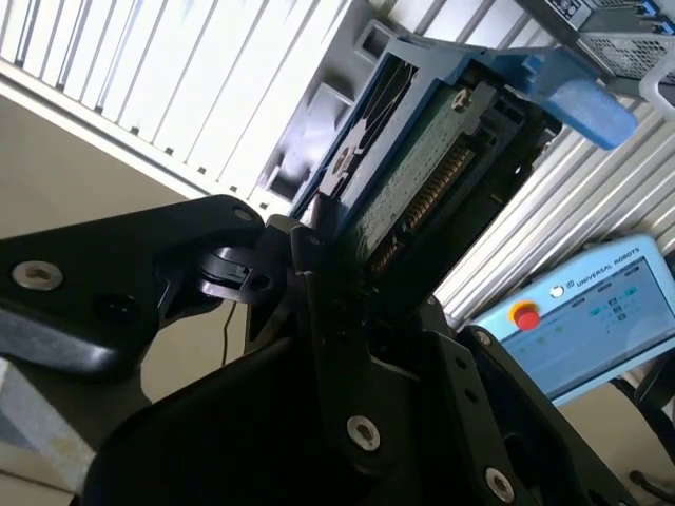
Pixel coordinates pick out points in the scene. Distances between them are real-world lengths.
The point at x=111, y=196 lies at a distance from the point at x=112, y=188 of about 1.2in.
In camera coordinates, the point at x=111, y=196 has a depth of 53.7in.
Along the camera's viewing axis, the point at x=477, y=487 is 2.5in out.
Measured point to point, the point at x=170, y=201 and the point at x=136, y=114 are 39.4in apart.
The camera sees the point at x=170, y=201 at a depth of 54.4in.
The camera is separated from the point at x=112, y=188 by 53.2in.
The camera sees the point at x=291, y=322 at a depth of 3.7in.
